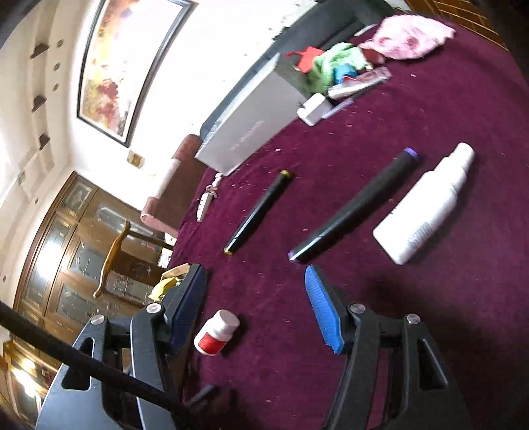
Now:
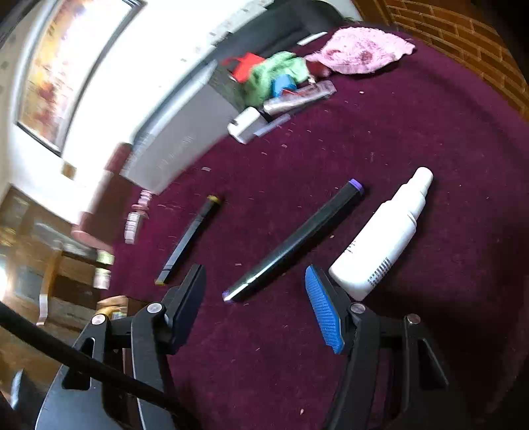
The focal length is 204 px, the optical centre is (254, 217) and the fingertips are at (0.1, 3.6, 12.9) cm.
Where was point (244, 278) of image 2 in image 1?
[308, 240]
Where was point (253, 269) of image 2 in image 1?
[315, 233]
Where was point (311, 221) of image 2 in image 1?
[368, 189]
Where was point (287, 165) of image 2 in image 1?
[351, 142]
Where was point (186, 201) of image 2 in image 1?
[257, 179]
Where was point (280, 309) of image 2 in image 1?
[341, 268]
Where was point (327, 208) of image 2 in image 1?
[384, 176]
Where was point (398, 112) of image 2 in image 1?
[447, 91]
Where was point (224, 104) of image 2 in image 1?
[292, 91]
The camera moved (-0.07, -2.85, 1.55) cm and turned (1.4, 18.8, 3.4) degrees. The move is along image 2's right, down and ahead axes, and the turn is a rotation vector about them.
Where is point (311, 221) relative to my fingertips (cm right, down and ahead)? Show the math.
Same point in image 1: (368, 189)
Lens distortion: too large to triangulate
Estimated depth ~ 14.6 cm
Right of the camera = (x - centre x) * depth / focal length = (311 - 254) * 14.6 / 204 = 4.1 cm
Down from the camera = (y - centre y) * depth / focal length = (221 - 217) * 14.6 / 204 = 0.3 cm
From the fingertips = (right, down, depth) - fingertips = (4.1, 0.3, 14.6) - (0.1, 3.6, 12.9) = (4.0, -3.3, 1.7) cm
Between the fingers? no
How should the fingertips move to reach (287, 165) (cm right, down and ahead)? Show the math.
Same point in image 1: (351, 142)
Lens distortion: too large to triangulate
Estimated depth ~ 20.8 cm
Right of the camera ~ 3.5 cm
Down from the camera ~ -5.5 cm
From the fingertips = (right, down, depth) - fingertips = (3.5, -5.5, 20.8) - (0.1, 3.6, 12.9) = (3.4, -9.1, 7.9) cm
Between the fingers? no
